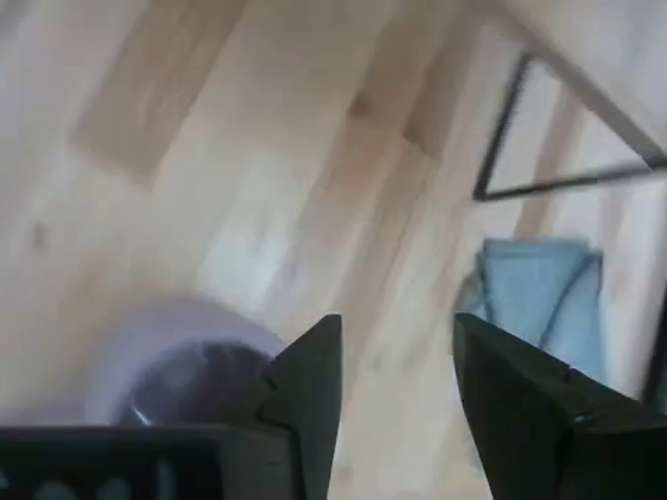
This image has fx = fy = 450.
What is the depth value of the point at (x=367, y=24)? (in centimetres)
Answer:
Roughly 31.9 cm.
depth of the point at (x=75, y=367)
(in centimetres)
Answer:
24.0 cm, roughly.
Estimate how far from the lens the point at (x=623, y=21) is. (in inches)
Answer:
It's roughly 8.3 in from the lens.
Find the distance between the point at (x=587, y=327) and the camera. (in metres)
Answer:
The camera is 0.384 m from the point at (x=587, y=327).
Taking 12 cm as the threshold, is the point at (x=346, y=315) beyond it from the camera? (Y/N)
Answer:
Y
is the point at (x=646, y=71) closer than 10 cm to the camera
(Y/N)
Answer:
N
